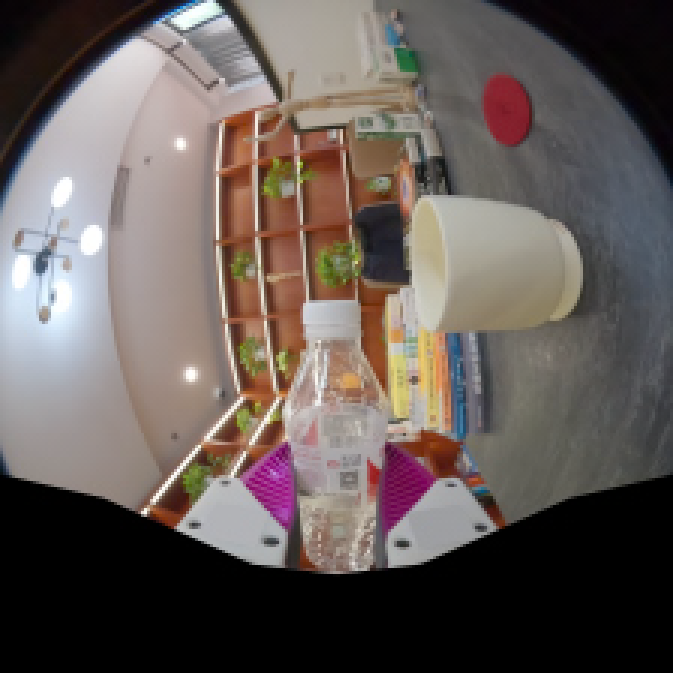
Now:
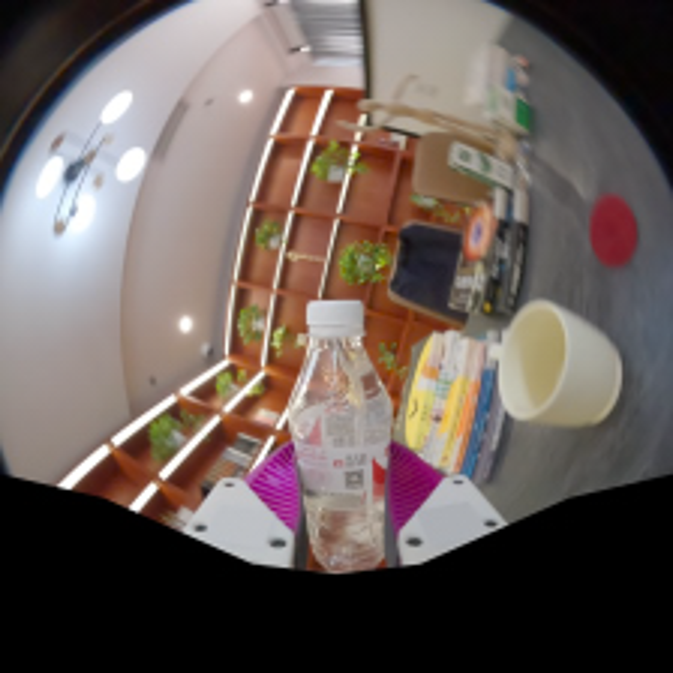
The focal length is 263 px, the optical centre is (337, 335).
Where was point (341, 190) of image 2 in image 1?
[297, 203]
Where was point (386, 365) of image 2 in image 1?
hidden
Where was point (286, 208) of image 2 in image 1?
[253, 236]
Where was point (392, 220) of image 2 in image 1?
[354, 215]
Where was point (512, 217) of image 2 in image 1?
[425, 157]
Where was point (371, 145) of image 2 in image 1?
[312, 151]
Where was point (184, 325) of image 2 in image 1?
[191, 375]
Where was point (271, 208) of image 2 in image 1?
[239, 241]
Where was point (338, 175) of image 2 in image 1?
[290, 189]
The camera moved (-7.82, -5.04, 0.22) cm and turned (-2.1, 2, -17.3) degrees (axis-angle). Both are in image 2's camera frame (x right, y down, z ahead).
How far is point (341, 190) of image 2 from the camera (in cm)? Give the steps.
Same point in image 1: (297, 203)
Lens distortion: too large to triangulate
Depth ~ 218.9 cm
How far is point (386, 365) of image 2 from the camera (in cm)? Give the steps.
Same point in image 1: hidden, so can't triangulate
Depth ~ 252.5 cm
